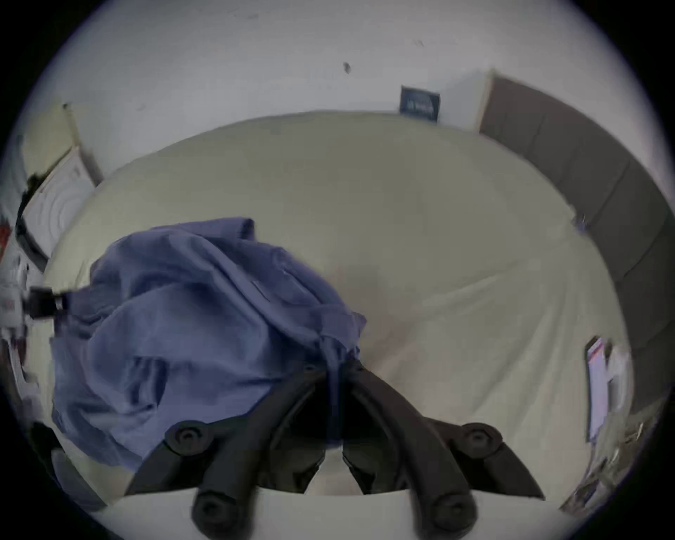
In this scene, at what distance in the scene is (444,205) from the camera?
9.55 inches

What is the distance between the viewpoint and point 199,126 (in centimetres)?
60.0

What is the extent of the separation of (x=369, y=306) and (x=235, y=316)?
11.5 centimetres

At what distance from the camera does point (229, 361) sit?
0.129 metres

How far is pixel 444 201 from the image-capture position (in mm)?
248

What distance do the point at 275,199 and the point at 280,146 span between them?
0.688 feet

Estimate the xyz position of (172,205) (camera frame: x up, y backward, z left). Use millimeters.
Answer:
(114, -261, 290)

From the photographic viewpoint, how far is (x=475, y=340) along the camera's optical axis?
14.7 centimetres

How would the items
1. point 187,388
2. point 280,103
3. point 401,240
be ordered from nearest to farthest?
point 187,388
point 401,240
point 280,103

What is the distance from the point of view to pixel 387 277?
0.183 metres

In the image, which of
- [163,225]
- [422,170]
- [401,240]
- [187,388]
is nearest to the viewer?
[187,388]

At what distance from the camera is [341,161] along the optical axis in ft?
1.013

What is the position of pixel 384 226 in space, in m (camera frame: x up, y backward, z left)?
(0.050, -0.218, -0.053)

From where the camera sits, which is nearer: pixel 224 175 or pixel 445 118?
pixel 224 175

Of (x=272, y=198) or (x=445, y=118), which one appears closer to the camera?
(x=272, y=198)

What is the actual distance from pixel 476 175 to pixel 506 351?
1.071 feet

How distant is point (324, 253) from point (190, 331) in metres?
0.148

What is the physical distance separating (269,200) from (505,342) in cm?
32.3

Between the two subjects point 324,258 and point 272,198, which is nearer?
point 324,258

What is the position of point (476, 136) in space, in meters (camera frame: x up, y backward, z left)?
(0.476, -0.492, -0.497)

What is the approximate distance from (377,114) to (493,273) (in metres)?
0.678

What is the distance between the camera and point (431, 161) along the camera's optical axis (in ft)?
1.053

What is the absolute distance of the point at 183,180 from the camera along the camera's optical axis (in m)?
0.316
